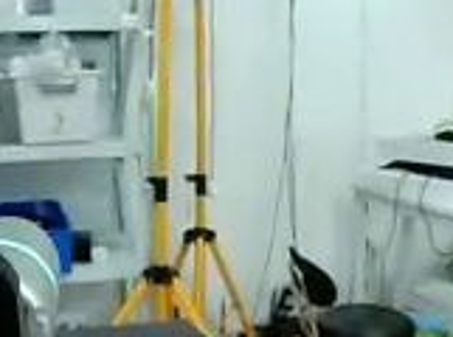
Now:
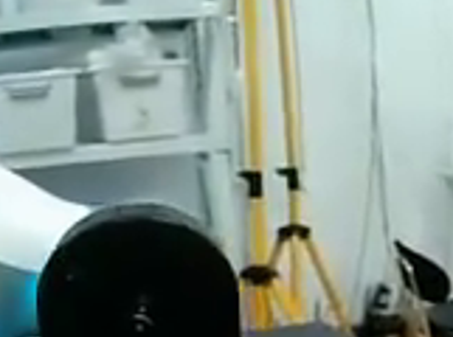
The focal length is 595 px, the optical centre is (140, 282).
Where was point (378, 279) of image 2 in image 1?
[284, 282]
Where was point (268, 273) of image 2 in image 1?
[170, 273]
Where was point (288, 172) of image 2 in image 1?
[196, 179]
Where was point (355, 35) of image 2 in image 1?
[275, 49]
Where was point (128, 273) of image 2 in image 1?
out of view
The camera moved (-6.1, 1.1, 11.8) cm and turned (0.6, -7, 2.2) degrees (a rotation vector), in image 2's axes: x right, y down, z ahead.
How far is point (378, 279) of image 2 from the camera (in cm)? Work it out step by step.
Match in image 1: (284, 282)
Lens distortion: too large to triangulate
Depth ≈ 249.8 cm
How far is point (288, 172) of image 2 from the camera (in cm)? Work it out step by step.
Match in image 1: (196, 179)
Lens distortion: too large to triangulate
Depth ≈ 192.3 cm
